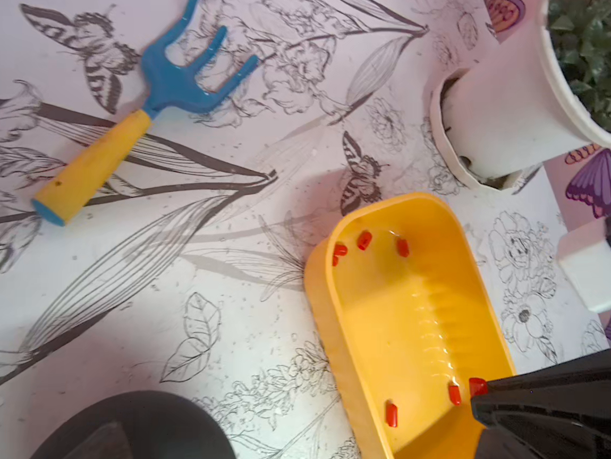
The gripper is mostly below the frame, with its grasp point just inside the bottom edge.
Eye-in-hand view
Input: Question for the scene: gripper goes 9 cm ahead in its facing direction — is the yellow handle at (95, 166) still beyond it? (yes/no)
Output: yes
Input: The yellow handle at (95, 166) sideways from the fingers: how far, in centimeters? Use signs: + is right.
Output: -14.8
